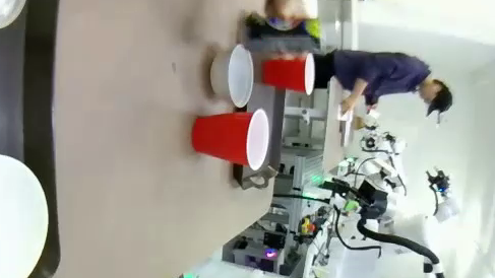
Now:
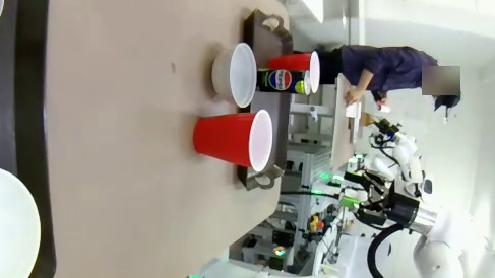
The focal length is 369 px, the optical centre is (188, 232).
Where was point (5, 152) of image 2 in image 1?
[13, 143]
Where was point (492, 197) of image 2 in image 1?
[482, 201]
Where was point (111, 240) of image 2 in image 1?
[111, 235]
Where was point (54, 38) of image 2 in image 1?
[62, 33]
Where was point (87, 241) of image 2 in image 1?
[89, 236]
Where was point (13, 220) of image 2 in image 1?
[22, 209]
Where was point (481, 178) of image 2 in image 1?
[472, 181]
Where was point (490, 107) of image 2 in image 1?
[482, 111]
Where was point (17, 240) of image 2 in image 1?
[25, 230]
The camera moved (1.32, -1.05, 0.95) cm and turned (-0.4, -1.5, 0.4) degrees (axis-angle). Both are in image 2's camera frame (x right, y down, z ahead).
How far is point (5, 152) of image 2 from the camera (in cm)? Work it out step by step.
Match in image 1: (13, 143)
Lens distortion: too large to triangulate
Depth ≈ 32.4 cm
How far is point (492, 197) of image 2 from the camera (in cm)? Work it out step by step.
Match in image 1: (482, 201)
Lens distortion: too large to triangulate
Depth ≈ 389.5 cm
